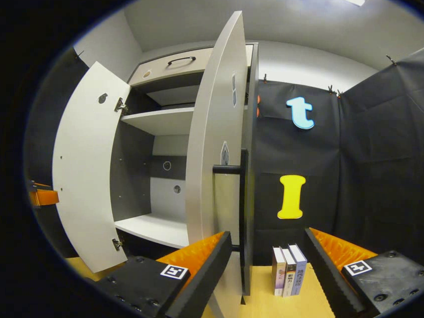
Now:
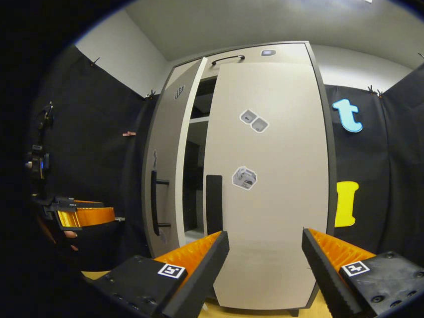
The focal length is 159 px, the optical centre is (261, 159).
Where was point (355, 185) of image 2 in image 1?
[302, 179]
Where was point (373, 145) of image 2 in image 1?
[324, 142]
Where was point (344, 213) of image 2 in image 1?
[290, 205]
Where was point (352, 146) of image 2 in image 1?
[301, 142]
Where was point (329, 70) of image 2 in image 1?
[291, 68]
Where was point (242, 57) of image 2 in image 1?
[193, 58]
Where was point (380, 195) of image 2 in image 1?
[329, 190]
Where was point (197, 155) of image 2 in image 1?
[152, 146]
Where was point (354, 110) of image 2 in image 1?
[308, 108]
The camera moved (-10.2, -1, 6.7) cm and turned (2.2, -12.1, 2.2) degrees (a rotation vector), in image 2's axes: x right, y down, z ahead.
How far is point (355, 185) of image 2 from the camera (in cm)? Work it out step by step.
In image 1: (302, 179)
Lens distortion: too large to triangulate
Depth ≈ 82.1 cm
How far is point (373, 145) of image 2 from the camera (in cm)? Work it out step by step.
In image 1: (324, 142)
Lens distortion: too large to triangulate
Depth ≈ 84.0 cm
